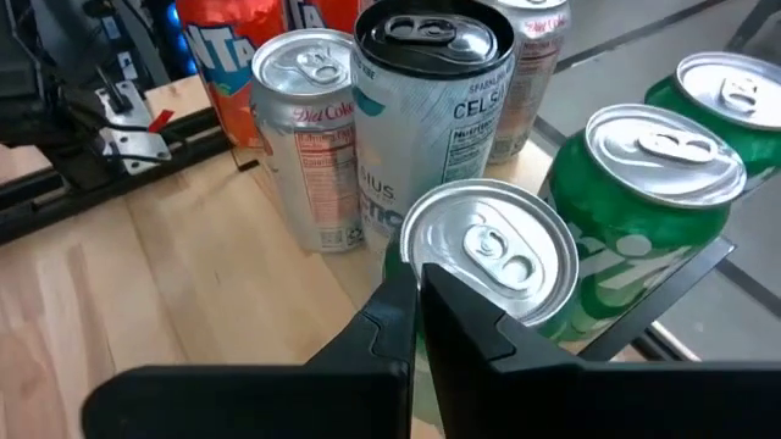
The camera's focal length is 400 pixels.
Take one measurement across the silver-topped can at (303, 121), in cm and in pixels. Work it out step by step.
True size: about 12.7 cm
Edge pixels: (299, 31), (310, 249)
Apparent size = sqrt((310 - 299)^2 + (249 - 31)^2) = 218 px
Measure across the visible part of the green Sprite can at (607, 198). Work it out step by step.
True size: about 6.6 cm
Edge pixels: (564, 145), (669, 273)
Apparent size = sqrt((669 - 564)^2 + (273 - 145)^2) = 166 px
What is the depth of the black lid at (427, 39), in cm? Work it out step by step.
True size: about 5.2 cm
Edge pixels: (356, 38), (512, 41)
Apparent size = sqrt((512 - 356)^2 + (41 - 38)^2) = 156 px
Depth = focal length * true size / apparent size = 400 * 5.2 / 156 = 13.3 cm
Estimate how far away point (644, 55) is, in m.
2.147
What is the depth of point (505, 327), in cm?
6.9
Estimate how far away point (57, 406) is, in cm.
33.4
